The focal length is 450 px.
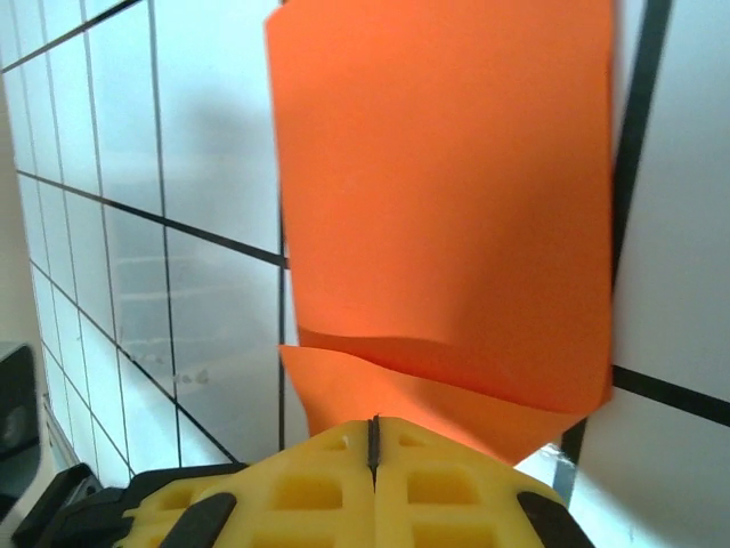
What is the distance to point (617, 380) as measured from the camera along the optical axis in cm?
8.2

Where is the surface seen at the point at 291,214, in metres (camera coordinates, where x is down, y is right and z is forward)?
(-0.021, -0.023, 0.144)

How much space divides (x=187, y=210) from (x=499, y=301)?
0.153m

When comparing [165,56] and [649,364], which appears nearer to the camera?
[649,364]

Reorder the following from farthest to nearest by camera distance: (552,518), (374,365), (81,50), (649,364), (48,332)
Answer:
(48,332), (81,50), (374,365), (649,364), (552,518)

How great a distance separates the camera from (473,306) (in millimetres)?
101

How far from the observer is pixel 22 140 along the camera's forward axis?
0.445 metres

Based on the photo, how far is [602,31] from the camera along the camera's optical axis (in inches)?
2.94

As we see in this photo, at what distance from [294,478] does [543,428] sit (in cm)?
5.1

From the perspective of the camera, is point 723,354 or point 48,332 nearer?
point 723,354

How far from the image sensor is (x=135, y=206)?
24.6cm

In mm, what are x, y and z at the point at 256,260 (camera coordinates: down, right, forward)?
(-7, -40, 165)

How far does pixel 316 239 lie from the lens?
0.447 feet

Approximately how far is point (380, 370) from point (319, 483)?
53 mm

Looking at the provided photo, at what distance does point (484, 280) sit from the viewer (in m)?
0.098

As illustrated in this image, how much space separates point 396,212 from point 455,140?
0.92 inches

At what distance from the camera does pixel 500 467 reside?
70mm

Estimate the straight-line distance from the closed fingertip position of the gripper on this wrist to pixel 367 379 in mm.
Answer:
34

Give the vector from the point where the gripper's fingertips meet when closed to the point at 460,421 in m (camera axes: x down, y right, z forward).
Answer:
(-0.001, 0.020, 0.012)

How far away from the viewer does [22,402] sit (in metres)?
0.130

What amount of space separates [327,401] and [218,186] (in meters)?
0.094

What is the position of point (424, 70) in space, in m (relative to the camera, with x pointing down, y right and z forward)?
(-0.047, 0.013, 0.100)

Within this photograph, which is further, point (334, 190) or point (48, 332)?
point (48, 332)

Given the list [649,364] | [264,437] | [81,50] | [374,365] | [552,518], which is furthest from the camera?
[81,50]

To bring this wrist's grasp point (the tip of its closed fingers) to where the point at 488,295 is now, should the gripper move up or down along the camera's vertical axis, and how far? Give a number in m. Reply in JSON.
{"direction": "up", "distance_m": 0.031}

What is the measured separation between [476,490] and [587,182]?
0.056 m

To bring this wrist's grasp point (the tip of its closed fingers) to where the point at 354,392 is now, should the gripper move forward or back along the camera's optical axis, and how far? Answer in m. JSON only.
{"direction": "forward", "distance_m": 0.038}
